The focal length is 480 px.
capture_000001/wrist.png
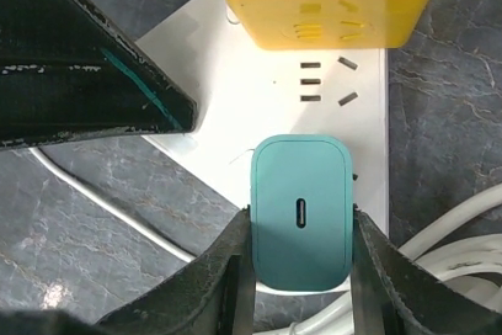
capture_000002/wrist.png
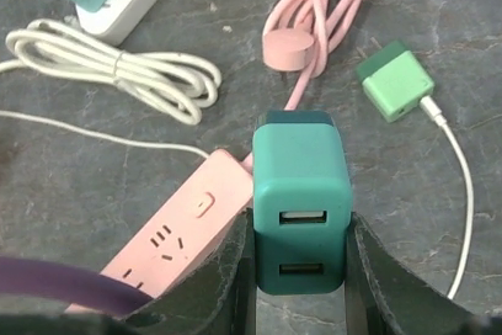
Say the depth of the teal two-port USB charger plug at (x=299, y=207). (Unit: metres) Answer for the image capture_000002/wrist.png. Approx. 0.125 metres.
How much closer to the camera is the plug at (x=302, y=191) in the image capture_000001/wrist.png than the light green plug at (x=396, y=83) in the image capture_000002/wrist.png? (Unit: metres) 0.208 metres.
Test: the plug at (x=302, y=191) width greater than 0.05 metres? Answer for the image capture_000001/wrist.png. No.
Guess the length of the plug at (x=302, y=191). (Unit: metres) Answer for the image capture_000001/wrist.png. Approx. 0.043 metres.
